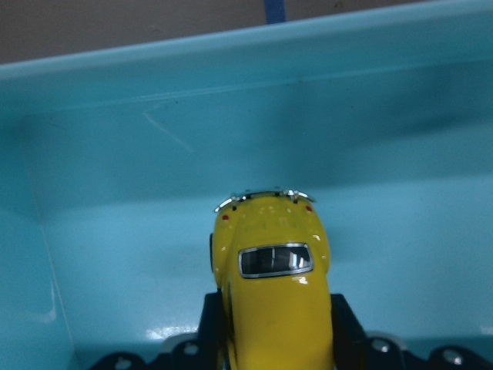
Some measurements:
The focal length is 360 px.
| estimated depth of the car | 4.9 inches |
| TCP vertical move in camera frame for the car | up |
